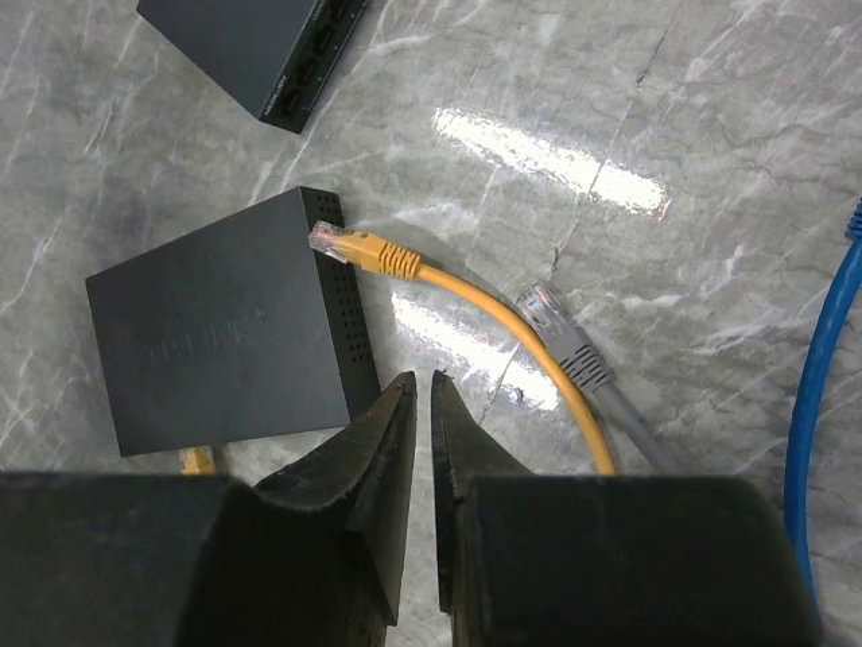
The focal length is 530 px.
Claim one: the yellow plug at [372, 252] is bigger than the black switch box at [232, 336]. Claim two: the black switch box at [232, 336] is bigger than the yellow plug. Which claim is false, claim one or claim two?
Claim one.
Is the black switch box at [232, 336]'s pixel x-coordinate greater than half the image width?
No.
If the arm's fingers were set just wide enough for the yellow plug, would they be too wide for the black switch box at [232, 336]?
No.
